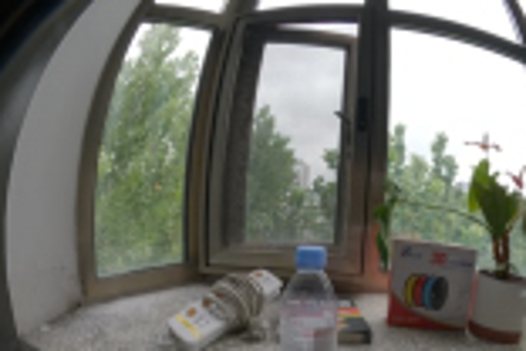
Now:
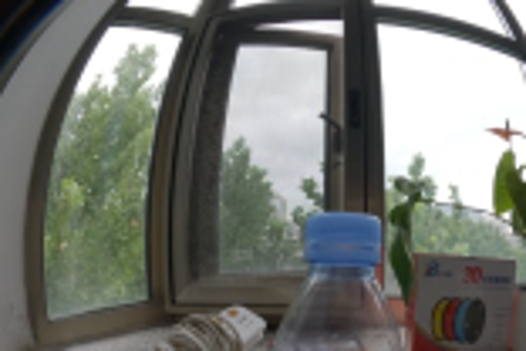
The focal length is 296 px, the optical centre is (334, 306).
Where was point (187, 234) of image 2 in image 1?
[220, 210]
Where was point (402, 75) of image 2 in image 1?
[410, 80]
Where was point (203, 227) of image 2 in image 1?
[234, 204]
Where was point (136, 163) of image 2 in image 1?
[176, 148]
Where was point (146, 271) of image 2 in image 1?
[184, 238]
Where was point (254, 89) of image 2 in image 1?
[279, 88]
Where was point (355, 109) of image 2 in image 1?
[364, 114]
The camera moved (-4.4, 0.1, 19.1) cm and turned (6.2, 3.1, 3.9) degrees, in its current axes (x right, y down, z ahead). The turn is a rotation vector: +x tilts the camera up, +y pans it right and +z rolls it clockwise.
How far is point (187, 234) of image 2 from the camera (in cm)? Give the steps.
Same point in image 1: (220, 210)
Lens distortion: too large to triangulate
Estimated depth ≈ 74.8 cm
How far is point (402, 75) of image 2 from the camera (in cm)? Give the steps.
Same point in image 1: (410, 80)
Lens distortion: too large to triangulate
Estimated depth ≈ 71.2 cm
